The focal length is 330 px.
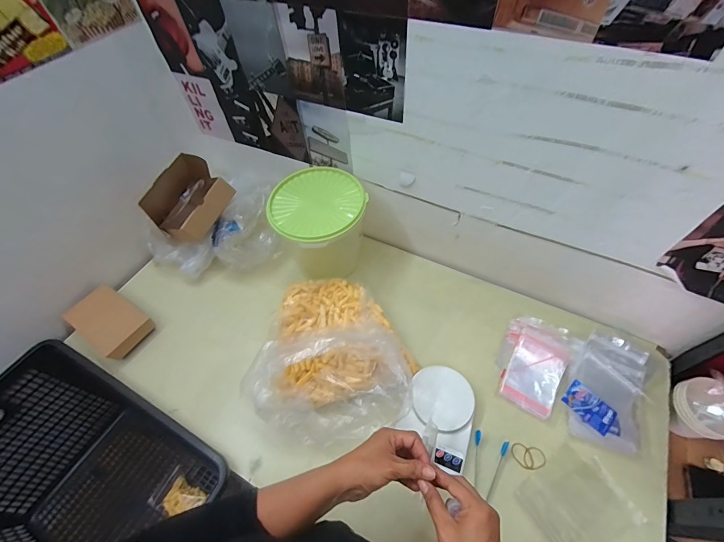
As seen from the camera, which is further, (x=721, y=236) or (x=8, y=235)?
(x=8, y=235)

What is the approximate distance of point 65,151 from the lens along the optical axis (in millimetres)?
809

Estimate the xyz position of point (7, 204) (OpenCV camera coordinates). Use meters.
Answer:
(-0.828, -0.156, 0.772)

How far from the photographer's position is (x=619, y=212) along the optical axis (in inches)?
20.82

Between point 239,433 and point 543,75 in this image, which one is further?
point 239,433

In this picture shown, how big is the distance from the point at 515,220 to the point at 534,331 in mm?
240

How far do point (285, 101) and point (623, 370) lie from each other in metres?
0.871

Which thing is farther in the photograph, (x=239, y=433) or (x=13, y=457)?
(x=13, y=457)

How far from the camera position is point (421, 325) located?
76.9cm

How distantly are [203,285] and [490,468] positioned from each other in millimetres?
766

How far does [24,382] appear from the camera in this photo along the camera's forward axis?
731 mm

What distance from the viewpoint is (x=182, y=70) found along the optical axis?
786 mm

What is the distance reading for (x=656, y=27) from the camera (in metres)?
0.353

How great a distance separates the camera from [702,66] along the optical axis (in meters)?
0.358

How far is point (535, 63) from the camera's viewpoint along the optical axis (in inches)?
17.07

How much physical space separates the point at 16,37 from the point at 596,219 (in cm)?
106.4

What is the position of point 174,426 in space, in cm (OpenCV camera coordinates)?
(-36.0, 30.0, 63.6)

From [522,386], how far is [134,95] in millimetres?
1095

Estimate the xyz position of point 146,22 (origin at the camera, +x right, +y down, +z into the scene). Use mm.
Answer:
(-477, -550, 732)

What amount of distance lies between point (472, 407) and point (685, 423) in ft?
1.397

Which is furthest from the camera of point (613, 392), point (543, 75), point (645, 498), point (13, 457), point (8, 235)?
point (8, 235)

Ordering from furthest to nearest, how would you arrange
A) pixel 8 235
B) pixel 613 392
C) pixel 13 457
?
1. pixel 8 235
2. pixel 13 457
3. pixel 613 392

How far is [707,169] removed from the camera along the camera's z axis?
424 millimetres
